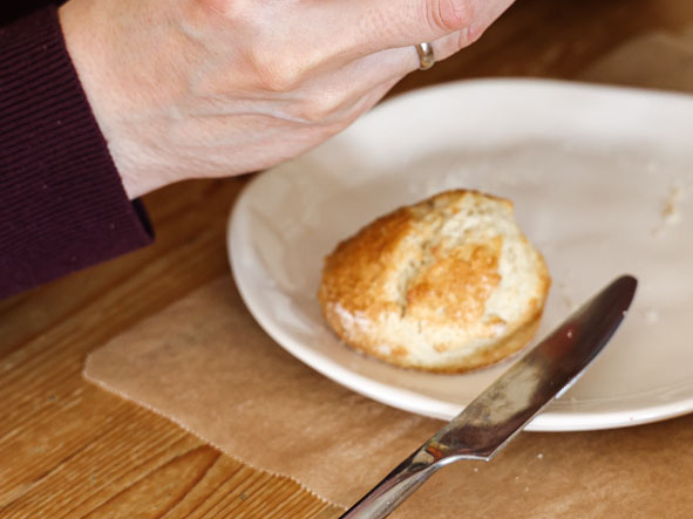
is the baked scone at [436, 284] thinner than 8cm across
yes
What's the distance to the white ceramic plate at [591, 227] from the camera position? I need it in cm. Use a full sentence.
Along the camera's viewing axis, the white ceramic plate at [591, 227] is 56.5cm out.
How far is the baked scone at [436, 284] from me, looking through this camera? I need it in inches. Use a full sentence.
Looking through the camera, the baked scone at [436, 284] is about 19.9in away.
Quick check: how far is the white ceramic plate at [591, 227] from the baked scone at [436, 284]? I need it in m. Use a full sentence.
The white ceramic plate at [591, 227] and the baked scone at [436, 284] sit about 0.077m from each other.
